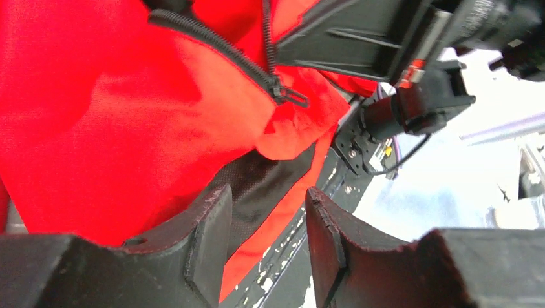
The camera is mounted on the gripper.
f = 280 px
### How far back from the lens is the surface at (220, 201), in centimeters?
~11 cm.

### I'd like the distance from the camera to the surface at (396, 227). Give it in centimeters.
~44 cm.

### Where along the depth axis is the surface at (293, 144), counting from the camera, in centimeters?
~29 cm.

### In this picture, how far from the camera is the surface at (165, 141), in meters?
~0.13 m.

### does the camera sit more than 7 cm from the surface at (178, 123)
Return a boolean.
True

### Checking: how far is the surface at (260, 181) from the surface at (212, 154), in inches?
~7 in.

